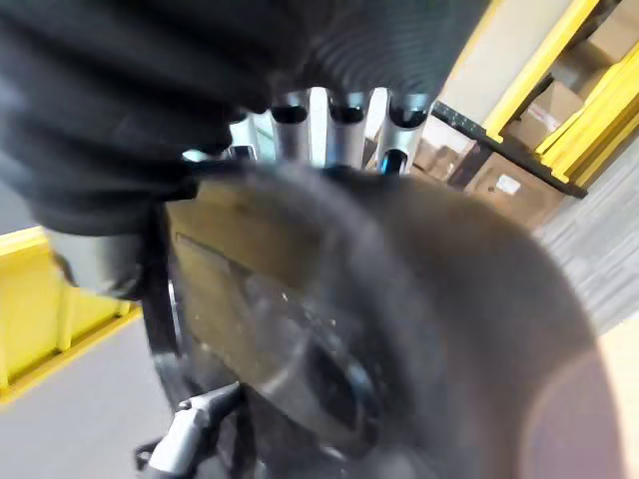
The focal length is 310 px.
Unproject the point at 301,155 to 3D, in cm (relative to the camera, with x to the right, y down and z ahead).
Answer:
(-0.2, -4.9, 15.2)

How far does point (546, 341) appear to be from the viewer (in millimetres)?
81

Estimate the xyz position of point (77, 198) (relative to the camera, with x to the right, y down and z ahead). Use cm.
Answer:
(-4.9, -1.3, 6.8)

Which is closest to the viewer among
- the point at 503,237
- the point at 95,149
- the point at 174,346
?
the point at 95,149

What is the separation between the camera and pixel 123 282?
103mm

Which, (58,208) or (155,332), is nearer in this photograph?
(58,208)

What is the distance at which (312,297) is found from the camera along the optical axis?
0.295ft

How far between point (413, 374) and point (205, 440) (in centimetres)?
5.7

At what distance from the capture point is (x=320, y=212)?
9.2cm

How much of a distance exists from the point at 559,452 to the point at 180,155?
0.399 ft

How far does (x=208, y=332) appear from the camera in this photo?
4.77 inches

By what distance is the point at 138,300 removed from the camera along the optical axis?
11.7cm

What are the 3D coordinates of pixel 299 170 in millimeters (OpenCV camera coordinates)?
(-2, -25, 92)

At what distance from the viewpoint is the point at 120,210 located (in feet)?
0.243

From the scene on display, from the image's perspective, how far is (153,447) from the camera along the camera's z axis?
10.9cm

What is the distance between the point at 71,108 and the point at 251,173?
0.038m

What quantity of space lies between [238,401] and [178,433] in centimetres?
2.2

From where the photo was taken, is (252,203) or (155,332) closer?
(252,203)

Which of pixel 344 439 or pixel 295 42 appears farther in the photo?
pixel 344 439

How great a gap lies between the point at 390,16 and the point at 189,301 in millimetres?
103

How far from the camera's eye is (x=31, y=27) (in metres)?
0.054

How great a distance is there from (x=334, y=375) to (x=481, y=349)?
1.55 inches

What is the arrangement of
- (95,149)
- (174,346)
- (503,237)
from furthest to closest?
1. (174,346)
2. (503,237)
3. (95,149)
